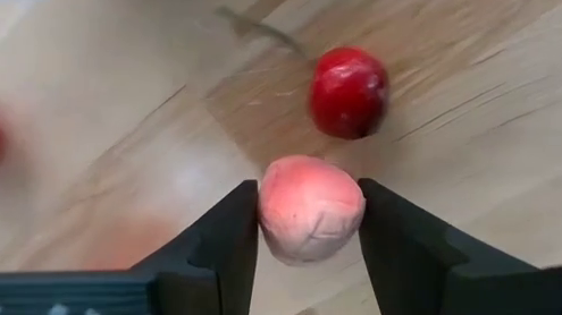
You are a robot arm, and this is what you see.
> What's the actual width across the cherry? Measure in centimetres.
1.9 centimetres
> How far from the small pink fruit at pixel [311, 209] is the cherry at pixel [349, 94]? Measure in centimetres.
2.9 centimetres
